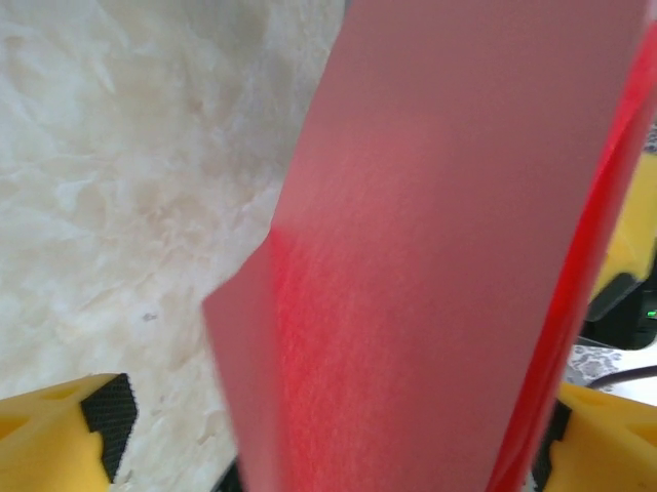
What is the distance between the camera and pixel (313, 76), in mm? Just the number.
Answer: 523
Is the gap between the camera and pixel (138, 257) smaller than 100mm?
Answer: No.
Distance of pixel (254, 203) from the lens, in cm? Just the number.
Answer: 40.5
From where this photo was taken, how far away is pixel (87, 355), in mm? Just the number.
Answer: 225
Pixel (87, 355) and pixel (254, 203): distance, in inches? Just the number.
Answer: 8.6
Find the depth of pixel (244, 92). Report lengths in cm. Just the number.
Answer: 35.6
